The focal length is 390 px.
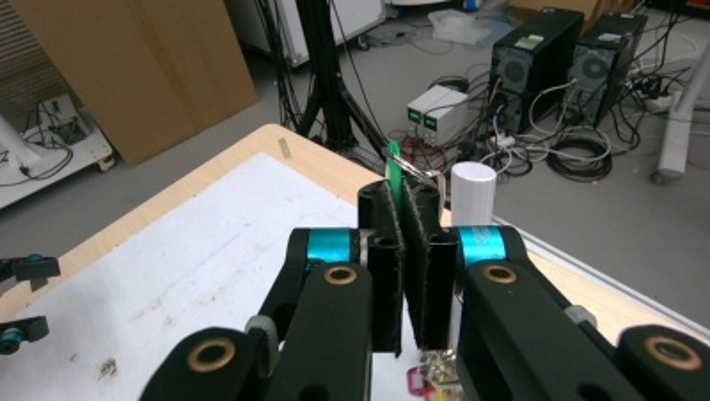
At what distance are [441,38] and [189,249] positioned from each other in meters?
2.16

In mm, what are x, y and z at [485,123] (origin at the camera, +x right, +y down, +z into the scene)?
(538, -319, 1587)

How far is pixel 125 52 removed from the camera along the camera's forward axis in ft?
5.27

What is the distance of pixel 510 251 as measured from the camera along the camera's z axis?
0.08 metres

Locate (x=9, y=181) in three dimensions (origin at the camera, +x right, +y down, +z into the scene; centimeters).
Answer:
(-160.8, -8.7, 178.4)

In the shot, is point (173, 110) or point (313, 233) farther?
point (173, 110)

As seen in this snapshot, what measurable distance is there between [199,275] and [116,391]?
0.482 feet

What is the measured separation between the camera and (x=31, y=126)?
207.4 centimetres

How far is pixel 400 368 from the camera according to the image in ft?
1.22

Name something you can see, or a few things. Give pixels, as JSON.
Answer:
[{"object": "red tag", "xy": [428, 394]}, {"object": "green tag", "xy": [391, 171]}]

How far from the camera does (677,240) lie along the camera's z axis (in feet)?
3.66

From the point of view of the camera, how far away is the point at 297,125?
4.552 ft

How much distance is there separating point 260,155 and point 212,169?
0.324 feet

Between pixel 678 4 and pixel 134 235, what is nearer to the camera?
pixel 134 235

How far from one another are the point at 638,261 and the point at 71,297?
1.32m

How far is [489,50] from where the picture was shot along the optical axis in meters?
2.08

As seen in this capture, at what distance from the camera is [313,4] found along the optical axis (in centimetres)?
121.7

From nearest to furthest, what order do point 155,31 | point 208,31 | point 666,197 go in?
point 666,197 → point 155,31 → point 208,31
